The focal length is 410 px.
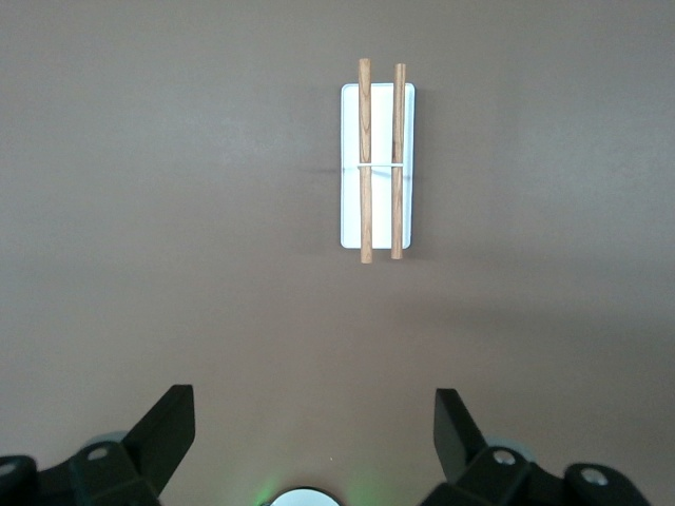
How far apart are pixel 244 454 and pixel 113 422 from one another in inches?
9.47

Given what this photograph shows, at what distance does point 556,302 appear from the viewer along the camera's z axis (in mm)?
631

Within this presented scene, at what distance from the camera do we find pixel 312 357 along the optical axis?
67.4 cm

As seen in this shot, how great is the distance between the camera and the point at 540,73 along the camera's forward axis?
0.58 m

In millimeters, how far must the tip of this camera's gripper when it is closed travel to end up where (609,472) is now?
100

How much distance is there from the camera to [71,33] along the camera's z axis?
2.008 feet

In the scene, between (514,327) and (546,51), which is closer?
(546,51)

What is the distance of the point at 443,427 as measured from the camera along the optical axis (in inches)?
5.53

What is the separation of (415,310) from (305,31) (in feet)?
1.48

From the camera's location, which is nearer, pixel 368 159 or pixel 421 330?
pixel 368 159

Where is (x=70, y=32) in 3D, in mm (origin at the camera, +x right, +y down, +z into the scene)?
(-408, -340, 612)

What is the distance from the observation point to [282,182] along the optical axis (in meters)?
0.63

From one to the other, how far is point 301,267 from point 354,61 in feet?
1.04

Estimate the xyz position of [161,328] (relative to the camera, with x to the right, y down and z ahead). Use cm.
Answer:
(-30.0, 11.9, 68.4)

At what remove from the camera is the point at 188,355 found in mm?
689

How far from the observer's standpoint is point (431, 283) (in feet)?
2.10

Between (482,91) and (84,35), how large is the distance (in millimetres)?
599

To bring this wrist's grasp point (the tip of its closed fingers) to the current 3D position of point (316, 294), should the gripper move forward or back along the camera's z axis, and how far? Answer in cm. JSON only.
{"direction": "forward", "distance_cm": 49.2}

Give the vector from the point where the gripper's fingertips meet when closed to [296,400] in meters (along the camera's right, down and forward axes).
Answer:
(-0.064, 0.179, 0.525)

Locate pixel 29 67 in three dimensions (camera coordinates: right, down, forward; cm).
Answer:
(-48.0, -29.2, 62.5)

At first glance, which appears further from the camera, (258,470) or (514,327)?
(258,470)

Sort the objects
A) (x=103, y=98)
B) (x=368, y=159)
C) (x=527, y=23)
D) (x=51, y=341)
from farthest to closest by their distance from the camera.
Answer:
(x=51, y=341) > (x=103, y=98) > (x=527, y=23) > (x=368, y=159)

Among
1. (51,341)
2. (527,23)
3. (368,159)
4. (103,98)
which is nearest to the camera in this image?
(368,159)

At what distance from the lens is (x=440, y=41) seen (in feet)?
1.90

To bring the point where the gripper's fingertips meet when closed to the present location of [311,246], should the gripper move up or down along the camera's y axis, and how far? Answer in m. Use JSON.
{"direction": "up", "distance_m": 0.080}

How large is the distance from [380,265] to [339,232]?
0.269 ft

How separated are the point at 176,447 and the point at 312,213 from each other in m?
0.51
